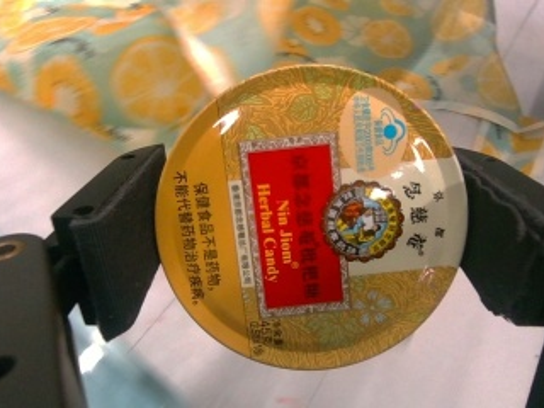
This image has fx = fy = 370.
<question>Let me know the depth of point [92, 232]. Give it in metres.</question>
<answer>Close to 0.070 m.</answer>
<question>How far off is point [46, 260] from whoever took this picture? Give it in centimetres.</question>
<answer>It's roughly 7.0 cm from the lens.</answer>
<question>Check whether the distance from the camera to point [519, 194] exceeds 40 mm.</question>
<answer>yes</answer>
